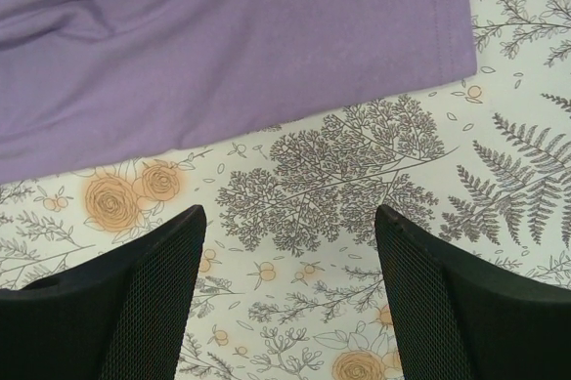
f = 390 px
Query: With respect to the floral cloth at (x=491, y=157), does the lavender fabric at (x=134, y=40) appear down or up in the frame?
Result: up
Query: Which side is the floral cloth at (x=491, y=157) on compared to the lavender fabric at (x=134, y=40) in the image, right or left?
Result: right
